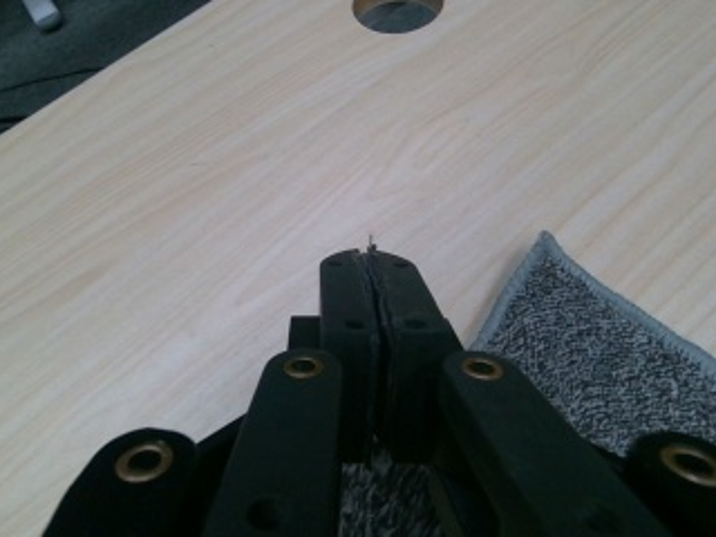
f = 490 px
Question: Next: the spot at 567,54 or the spot at 676,253, which is closer to the camera? Tell me briefly.
Answer: Going with the spot at 676,253.

Question: How much distance separates the camera from the spot at 63,314 (centimetres)? Tell me briefly.
Answer: Roughly 20.3 centimeters from the viewpoint.

Question: Could you estimate how far the spot at 164,231 is from the camera (centimetres)? Tell me briefly.
Answer: I'd estimate 21.8 centimeters.

